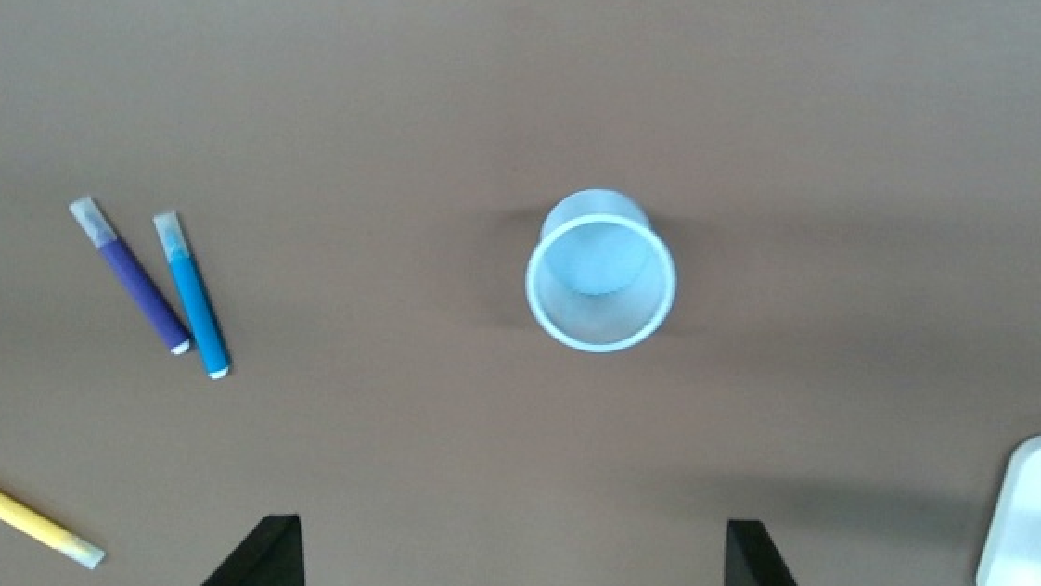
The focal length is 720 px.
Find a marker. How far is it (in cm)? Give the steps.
Position in the image: (134, 280)
Opposite edges: (78, 200), (186, 351)
Apparent size = √((186 - 78)² + (351 - 200)²) = 186 px
Real size ≈ 13.5 cm
Depth = focal length × real size / apparent size = 720 × 13.5 / 186 = 52.3 cm
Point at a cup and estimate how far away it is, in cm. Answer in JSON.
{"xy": [600, 277], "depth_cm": 54.0}
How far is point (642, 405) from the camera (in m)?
0.58
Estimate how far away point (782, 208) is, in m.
0.53
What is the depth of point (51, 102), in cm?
51.0
